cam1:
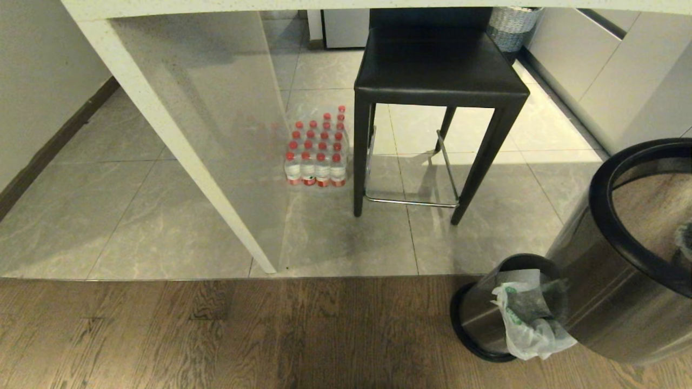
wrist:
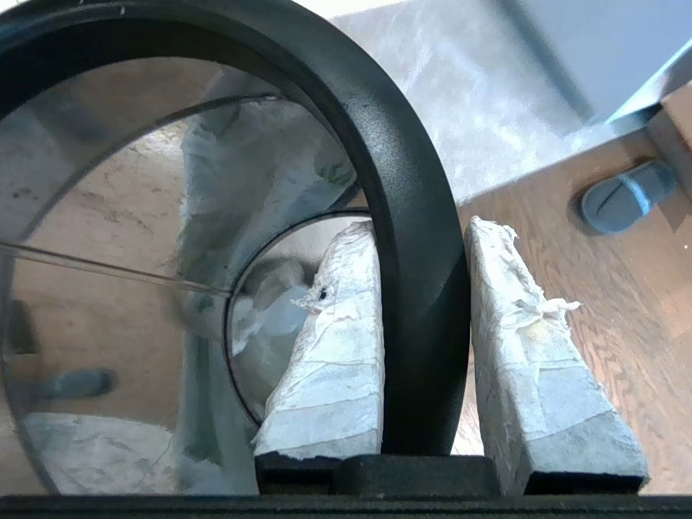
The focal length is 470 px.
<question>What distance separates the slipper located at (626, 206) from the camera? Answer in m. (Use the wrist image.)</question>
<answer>Looks like 0.937 m.</answer>
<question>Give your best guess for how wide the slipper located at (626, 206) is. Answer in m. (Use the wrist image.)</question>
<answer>About 0.102 m, judging by the image.</answer>
